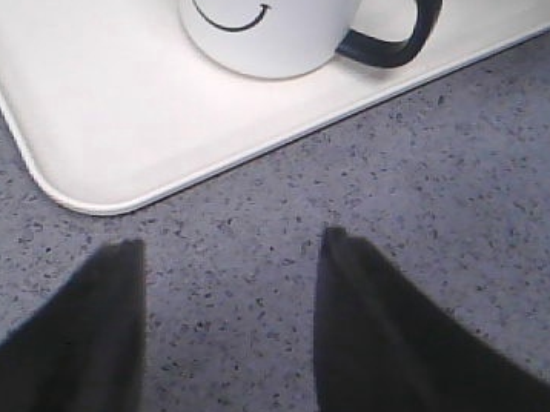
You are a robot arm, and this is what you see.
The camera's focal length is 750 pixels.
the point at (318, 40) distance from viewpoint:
336 mm
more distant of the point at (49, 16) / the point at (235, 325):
The point at (49, 16)
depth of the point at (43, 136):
324 mm
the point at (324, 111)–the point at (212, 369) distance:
130 mm
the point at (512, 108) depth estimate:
378 mm
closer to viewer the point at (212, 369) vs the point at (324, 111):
The point at (212, 369)
